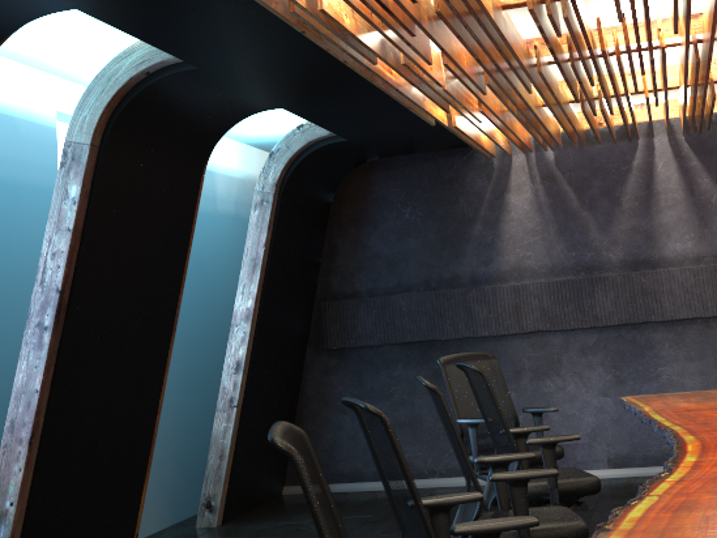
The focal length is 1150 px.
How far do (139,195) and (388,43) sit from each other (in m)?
2.00

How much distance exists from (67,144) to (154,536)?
13.5 feet

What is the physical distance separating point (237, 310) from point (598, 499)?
326 centimetres

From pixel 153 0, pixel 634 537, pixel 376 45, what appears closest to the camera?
pixel 634 537

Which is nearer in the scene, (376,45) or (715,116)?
(376,45)

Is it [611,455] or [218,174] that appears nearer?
[611,455]

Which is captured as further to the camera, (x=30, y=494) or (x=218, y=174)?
(x=218, y=174)

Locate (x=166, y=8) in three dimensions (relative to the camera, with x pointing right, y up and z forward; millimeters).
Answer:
(-924, 1233, 5369)

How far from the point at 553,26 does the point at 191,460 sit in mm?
6127

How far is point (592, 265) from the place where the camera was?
10836 millimetres

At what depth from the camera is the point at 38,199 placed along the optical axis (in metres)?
8.40

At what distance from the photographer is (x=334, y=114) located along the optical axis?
858 centimetres

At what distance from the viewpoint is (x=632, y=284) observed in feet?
35.2

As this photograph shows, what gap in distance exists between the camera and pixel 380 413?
407cm

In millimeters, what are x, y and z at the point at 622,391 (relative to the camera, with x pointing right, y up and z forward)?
(2348, -1049, 10752)

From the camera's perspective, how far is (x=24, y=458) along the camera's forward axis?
6.76 metres

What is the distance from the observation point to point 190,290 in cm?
1099

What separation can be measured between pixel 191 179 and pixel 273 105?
0.79 metres

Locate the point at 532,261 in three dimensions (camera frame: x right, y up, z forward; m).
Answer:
(1.62, 0.08, 10.97)

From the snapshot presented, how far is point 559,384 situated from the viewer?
35.8 feet

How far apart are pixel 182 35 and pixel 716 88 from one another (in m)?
7.69

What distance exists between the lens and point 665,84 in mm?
7955

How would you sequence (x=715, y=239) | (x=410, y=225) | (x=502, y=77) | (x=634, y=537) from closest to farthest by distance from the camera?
1. (x=634, y=537)
2. (x=502, y=77)
3. (x=715, y=239)
4. (x=410, y=225)
